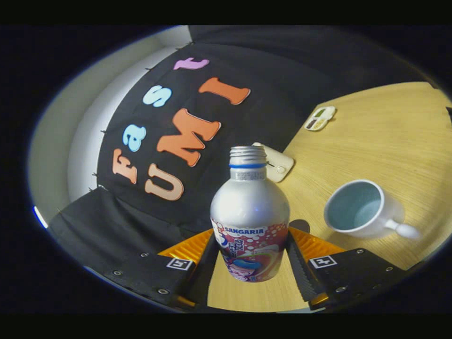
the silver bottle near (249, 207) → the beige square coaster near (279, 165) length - 0.37 m
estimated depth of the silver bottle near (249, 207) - 0.10 m
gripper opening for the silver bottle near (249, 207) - 0.06 m
